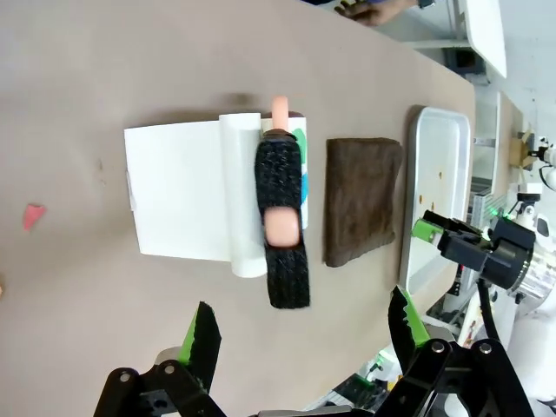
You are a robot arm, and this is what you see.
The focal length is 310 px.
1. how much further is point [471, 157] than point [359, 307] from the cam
24.6 centimetres.
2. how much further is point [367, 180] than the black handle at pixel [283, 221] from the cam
28.3 centimetres.
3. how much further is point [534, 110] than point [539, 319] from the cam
247.2 centimetres.
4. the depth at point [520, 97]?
288.7 centimetres.
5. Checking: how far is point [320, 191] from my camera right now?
37.5 centimetres.
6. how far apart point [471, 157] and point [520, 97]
352.3 centimetres.
